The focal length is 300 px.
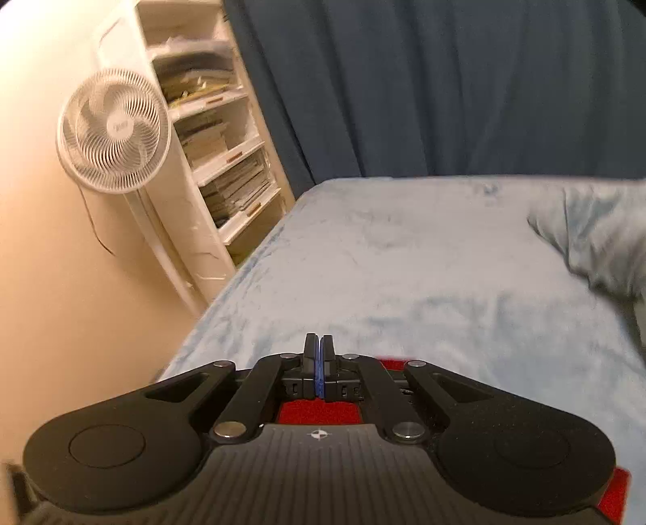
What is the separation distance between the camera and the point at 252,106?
44.70 inches

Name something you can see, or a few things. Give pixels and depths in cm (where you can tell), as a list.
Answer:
- red garment [319, 412]
- white fan [113, 129]: 57.8 cm

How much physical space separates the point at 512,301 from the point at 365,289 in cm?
33.3

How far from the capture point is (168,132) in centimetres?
73.9

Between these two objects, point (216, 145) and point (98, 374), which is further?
point (216, 145)

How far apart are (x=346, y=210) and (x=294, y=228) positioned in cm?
18.6

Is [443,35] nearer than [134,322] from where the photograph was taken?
Yes

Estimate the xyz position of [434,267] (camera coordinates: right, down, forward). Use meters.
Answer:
(0.270, -0.009, 0.690)

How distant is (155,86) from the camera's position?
662 millimetres

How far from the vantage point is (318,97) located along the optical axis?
38.89 inches

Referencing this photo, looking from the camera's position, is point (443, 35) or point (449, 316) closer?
point (449, 316)

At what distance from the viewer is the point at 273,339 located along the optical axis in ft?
2.046

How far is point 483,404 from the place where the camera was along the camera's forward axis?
0.203 ft

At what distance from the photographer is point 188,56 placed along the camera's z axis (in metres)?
0.793

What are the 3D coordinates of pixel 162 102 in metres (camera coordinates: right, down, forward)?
(-0.464, -0.494, 0.695)

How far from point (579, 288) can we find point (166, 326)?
136.2 centimetres

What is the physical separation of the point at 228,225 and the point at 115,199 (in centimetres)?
45.0

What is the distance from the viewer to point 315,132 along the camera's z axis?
1.088 metres
